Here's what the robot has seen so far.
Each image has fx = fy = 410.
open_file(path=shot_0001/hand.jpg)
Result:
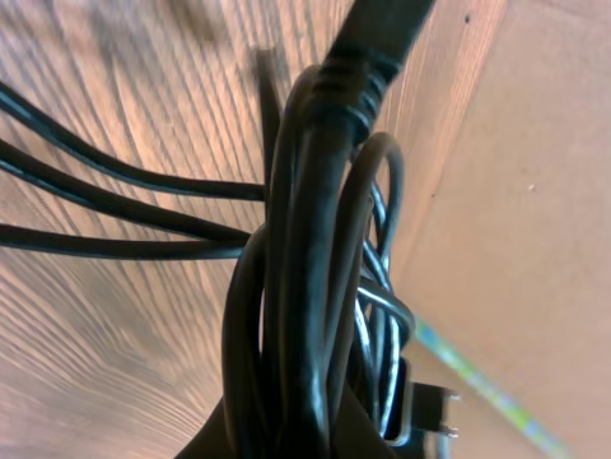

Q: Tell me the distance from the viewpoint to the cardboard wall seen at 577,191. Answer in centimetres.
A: 46.6 cm.
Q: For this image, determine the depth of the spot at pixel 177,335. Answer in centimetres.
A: 33.5 cm.
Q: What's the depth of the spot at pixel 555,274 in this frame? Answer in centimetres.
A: 55.8 cm.
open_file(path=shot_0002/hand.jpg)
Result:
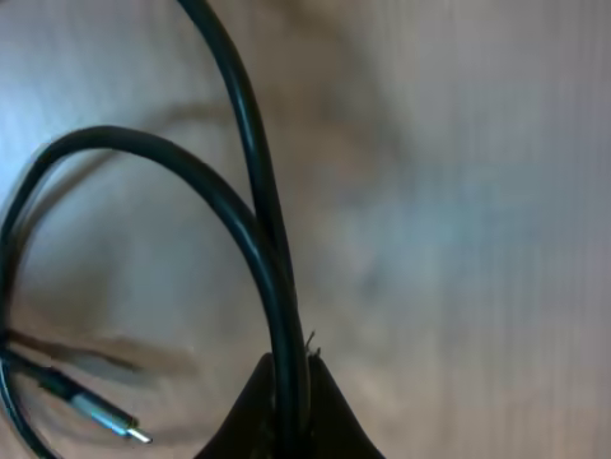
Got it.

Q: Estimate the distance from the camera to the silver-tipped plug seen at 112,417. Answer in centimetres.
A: 15.8 cm.
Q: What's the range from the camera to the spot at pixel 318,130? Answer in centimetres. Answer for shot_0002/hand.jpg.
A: 12.8 cm.
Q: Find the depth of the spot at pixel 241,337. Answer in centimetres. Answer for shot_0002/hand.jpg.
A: 14.9 cm.
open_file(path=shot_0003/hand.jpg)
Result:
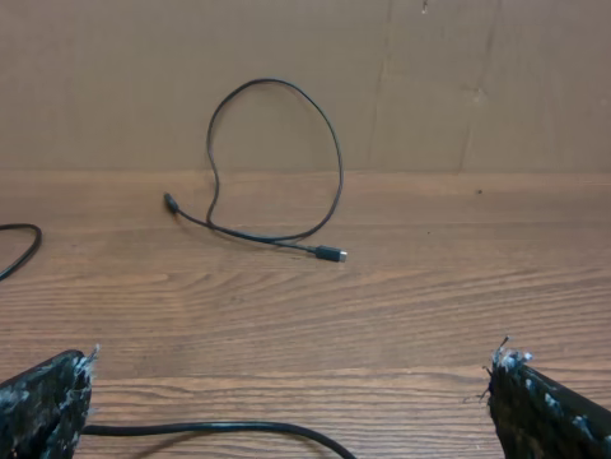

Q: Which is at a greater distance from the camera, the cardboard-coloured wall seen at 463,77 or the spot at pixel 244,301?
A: The cardboard-coloured wall seen at 463,77.
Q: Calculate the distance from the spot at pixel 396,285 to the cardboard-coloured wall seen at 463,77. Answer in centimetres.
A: 35.0 cm.
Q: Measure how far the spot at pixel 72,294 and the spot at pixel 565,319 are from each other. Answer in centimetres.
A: 43.8 cm.
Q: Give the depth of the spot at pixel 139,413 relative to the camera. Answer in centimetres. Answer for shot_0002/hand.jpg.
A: 15.8 cm.
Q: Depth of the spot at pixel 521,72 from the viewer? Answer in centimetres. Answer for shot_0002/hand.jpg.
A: 12.5 cm.
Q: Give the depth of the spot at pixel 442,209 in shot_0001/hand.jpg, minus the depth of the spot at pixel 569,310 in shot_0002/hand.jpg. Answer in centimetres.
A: 49.8 cm.
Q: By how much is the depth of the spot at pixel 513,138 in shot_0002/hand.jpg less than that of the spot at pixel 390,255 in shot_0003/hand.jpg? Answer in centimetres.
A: 30.7 cm.
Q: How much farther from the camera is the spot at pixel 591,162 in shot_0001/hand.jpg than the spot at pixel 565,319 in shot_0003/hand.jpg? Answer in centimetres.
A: 6.9 cm.
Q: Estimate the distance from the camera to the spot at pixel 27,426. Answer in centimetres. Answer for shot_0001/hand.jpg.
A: 26.5 cm.
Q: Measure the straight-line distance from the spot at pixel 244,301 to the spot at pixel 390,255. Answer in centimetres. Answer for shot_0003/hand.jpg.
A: 16.4 cm.
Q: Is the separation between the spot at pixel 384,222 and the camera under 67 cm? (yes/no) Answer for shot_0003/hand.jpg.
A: Yes.
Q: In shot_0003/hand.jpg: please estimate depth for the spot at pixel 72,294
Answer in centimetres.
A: 36.4 cm.
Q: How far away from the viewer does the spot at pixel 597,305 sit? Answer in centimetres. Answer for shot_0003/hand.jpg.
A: 38.4 cm.
